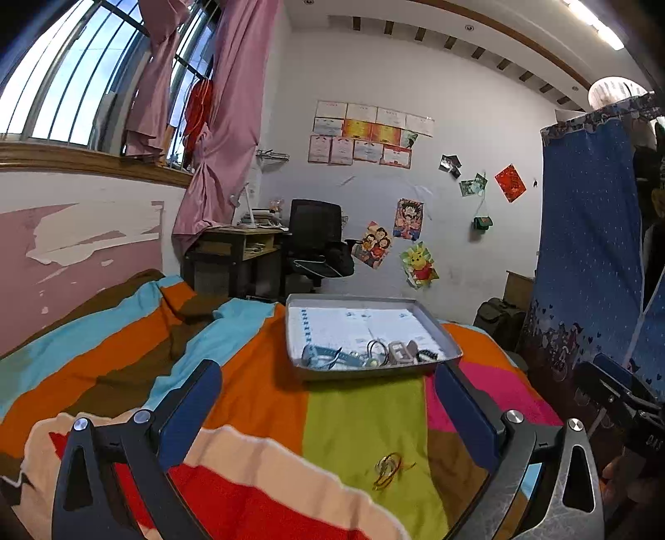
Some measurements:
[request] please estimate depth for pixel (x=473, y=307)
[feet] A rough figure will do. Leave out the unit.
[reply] 8
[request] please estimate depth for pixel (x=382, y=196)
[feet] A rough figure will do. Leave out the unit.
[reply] 7
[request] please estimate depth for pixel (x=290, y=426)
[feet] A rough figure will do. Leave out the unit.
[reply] 1
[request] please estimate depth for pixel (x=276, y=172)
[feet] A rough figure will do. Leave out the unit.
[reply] 7
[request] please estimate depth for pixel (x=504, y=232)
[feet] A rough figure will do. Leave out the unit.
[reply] 7
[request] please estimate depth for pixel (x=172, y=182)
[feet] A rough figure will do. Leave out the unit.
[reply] 3
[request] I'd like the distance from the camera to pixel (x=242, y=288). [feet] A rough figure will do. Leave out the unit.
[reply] 4
